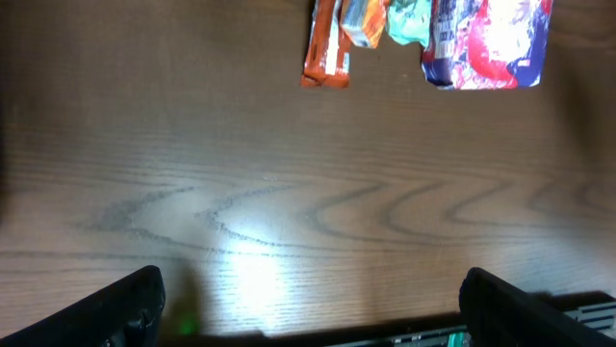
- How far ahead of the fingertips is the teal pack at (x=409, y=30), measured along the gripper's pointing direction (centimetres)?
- About 26.6 cm, forward only.
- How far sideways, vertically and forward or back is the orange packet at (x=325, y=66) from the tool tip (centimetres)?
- Estimate: 1.6 cm to the right, 3.2 cm up and 25.5 cm forward.
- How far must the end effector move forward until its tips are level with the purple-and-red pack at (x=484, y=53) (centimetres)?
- Roughly 26.2 cm ahead of the tips.
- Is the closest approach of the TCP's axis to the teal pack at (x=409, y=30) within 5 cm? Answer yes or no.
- No.
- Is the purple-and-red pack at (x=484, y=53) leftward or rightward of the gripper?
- right
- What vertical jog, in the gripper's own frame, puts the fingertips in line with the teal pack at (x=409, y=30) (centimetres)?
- In the tool frame, the vertical correction needed to align with the teal pack at (x=409, y=30) is 6.5 cm up.
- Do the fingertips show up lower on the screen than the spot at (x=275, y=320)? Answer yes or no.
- No.
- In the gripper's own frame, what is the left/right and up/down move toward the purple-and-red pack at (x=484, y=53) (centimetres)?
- The alignment correction needed for the purple-and-red pack at (x=484, y=53) in the gripper frame is 17.5 cm to the right and 4.4 cm up.
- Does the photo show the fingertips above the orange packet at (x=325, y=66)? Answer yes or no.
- No.
